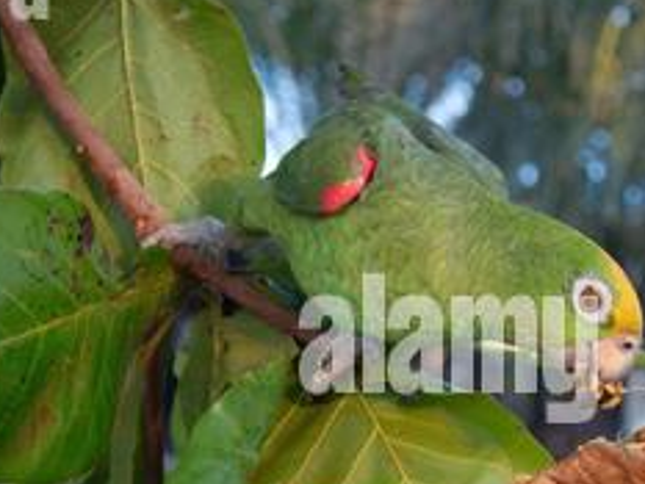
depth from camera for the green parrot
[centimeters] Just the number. 87.5
